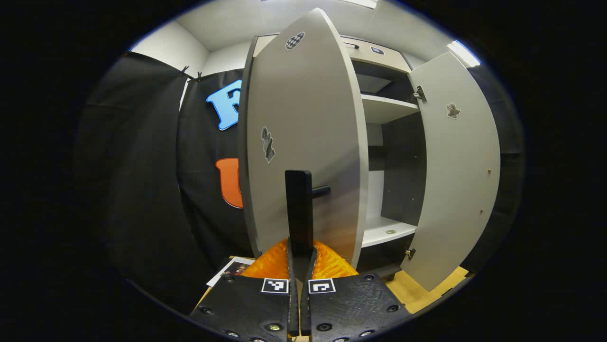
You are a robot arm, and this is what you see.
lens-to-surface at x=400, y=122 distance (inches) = 16.9
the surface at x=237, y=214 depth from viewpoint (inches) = 29.1
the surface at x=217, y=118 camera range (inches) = 27.4
